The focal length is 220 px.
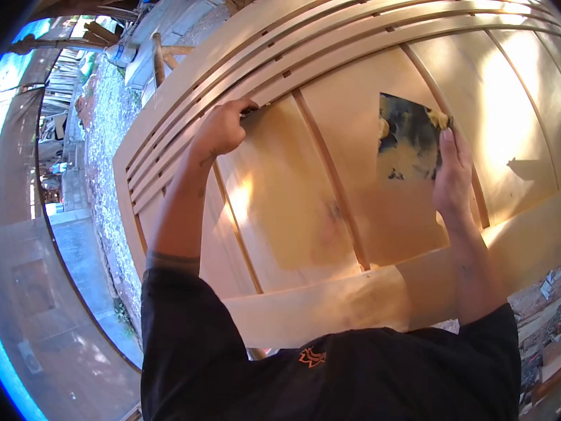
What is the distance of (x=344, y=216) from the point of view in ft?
1.094

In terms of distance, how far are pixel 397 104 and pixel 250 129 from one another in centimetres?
26.8

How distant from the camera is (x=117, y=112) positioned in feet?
9.869

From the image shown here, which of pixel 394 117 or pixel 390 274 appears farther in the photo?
pixel 390 274

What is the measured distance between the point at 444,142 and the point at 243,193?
1.147 feet

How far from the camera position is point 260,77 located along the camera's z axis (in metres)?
0.368

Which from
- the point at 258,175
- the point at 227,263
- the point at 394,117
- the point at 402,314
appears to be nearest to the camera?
the point at 394,117

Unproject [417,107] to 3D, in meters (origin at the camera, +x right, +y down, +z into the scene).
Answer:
(0.164, -0.127, 0.202)

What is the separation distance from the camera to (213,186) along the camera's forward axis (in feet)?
1.479

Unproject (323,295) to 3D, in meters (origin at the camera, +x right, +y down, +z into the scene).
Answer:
(0.074, 0.148, 0.353)

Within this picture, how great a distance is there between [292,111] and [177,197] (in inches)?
9.36

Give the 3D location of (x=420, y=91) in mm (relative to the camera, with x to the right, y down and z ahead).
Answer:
(216, -192, 248)

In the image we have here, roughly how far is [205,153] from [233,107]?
0.090 meters

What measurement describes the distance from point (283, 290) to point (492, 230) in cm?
38.9

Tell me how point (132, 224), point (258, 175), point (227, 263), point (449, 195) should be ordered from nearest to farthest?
1. point (449, 195)
2. point (258, 175)
3. point (227, 263)
4. point (132, 224)

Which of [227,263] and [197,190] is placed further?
[227,263]

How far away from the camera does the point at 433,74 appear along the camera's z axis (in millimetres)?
229

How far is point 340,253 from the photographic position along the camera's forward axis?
0.339m

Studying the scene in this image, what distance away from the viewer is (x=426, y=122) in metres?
0.204

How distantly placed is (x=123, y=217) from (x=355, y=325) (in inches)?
33.26

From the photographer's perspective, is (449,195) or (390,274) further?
(390,274)

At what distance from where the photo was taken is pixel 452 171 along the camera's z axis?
0.183m

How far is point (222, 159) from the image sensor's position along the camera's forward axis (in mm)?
431
